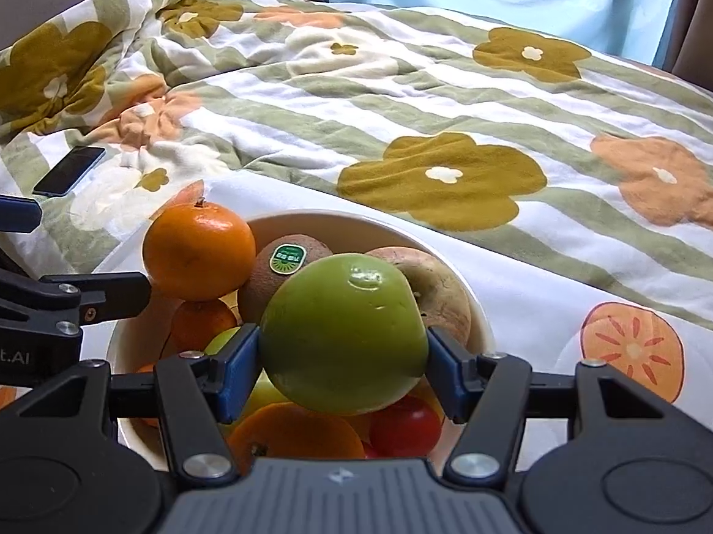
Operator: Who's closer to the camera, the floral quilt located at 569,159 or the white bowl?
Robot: white bowl
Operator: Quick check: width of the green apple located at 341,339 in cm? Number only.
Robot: 4.7
